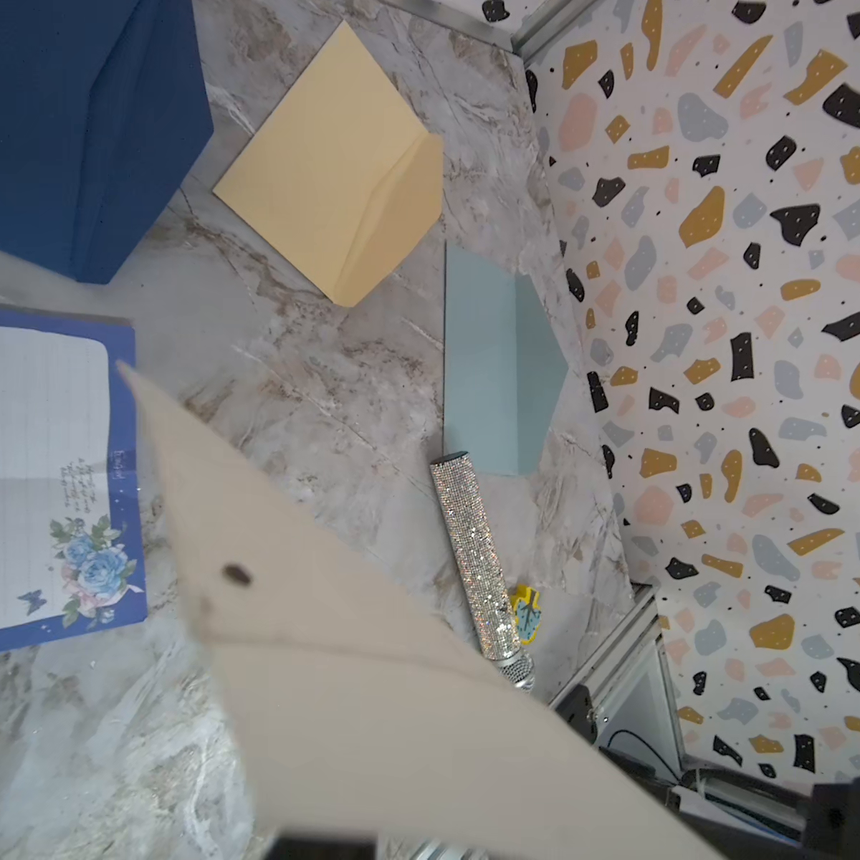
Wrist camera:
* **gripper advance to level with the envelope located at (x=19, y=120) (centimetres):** 25.7
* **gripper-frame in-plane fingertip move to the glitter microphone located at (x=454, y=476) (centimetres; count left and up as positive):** [-1.0, -12.9]
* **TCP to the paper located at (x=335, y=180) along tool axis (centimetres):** 39.4
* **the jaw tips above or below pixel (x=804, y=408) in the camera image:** below
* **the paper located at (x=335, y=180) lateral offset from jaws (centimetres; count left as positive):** +9.1
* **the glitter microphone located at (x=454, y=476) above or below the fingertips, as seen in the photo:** above
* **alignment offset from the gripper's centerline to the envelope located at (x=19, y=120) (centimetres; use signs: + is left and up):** [+23.8, +12.0]
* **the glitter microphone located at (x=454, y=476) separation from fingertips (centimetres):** 33.9
